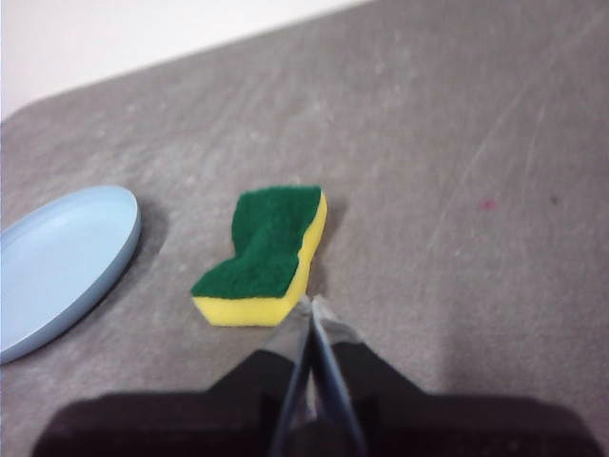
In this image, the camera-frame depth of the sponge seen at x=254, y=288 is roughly 25 centimeters.
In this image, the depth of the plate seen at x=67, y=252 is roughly 40 centimeters.
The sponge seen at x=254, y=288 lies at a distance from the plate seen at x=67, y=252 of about 25 centimeters.
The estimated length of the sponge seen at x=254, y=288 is 11 centimeters.
